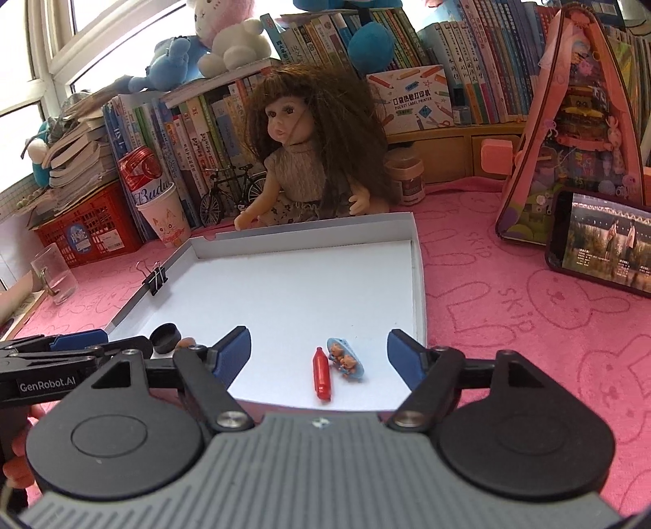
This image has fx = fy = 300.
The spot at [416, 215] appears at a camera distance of 15 inches.
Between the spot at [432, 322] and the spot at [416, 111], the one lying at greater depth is the spot at [416, 111].
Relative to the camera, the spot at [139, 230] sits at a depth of 21 inches.
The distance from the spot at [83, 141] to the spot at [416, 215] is 24 inches.
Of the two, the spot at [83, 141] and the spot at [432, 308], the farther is the spot at [83, 141].
